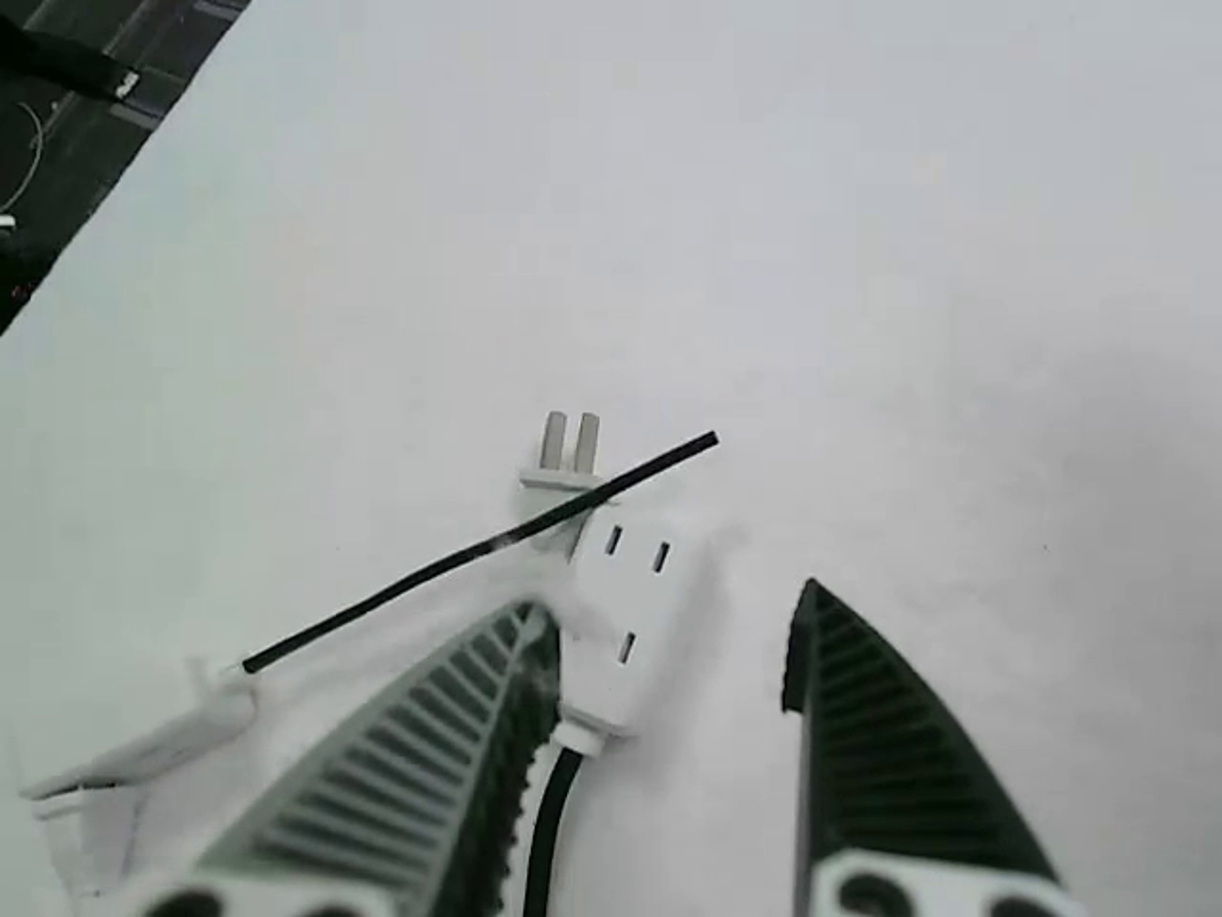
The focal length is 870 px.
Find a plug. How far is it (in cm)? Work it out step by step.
Pixel: (634, 564)
Endpoints: (581, 754), (651, 515)
Size in pixels = sqrt((651 - 581)^2 + (754 - 515)^2) = 249 px
Physical size ≈ 5.1 cm
Depth = focal length * physical size / size in pixels = 870 * 5.1 / 249 = 17.8 cm
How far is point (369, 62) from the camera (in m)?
0.239
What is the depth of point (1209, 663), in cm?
16.8
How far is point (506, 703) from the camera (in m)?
0.107
